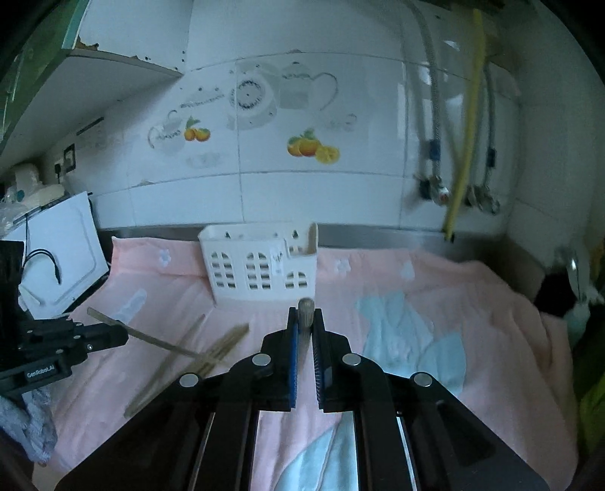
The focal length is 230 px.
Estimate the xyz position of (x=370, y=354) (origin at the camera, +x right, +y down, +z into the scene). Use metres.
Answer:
(0.103, 0.145, 0.316)

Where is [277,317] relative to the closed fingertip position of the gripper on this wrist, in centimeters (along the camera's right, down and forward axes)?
(-4.3, 6.9, 26.7)

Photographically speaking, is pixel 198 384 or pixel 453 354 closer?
pixel 198 384

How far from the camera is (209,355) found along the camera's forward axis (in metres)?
0.309

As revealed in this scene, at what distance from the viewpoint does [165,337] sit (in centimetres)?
33.3

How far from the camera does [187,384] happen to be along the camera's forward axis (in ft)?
0.206

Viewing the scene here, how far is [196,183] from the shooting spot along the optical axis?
0.459 meters

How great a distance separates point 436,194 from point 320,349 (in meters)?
0.393

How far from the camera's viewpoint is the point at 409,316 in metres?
0.386

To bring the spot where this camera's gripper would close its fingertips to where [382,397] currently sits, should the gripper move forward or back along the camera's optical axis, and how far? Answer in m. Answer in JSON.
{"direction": "back", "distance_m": 0.072}

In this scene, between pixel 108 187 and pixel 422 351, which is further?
pixel 108 187

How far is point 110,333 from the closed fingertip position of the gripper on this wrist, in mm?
163

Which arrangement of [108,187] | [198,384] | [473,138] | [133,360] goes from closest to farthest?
[198,384]
[133,360]
[473,138]
[108,187]

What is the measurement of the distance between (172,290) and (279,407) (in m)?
0.478

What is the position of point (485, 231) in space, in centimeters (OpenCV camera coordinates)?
(45.0, -6.2, 43.6)

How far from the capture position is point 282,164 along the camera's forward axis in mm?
430

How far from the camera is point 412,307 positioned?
0.409m

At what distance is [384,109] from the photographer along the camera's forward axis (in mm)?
358

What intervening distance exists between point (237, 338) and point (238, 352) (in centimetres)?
2.8

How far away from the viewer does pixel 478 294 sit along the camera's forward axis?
1.259ft

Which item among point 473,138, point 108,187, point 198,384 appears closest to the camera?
point 198,384

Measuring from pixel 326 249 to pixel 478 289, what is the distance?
350mm

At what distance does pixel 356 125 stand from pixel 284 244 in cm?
26.6

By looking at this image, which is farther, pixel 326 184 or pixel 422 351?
pixel 326 184

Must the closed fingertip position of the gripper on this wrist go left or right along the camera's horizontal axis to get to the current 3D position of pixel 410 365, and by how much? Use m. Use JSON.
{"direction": "right", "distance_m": 0.158}

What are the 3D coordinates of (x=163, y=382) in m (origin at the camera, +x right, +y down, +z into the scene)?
(-0.198, 0.180, 0.255)

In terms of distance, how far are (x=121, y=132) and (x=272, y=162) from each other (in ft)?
1.395
